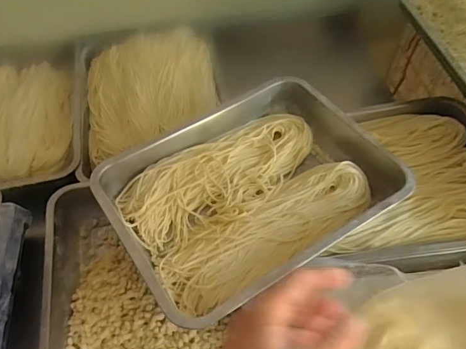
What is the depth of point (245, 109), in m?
0.58
